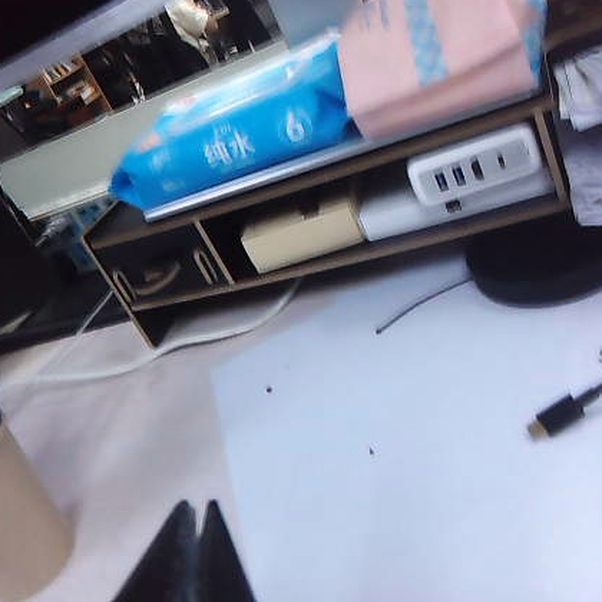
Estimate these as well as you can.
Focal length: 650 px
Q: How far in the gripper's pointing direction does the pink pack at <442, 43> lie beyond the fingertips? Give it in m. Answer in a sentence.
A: The approach-axis offset between the TCP and the pink pack at <442, 43> is 0.324m.
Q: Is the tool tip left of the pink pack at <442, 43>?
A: Yes.
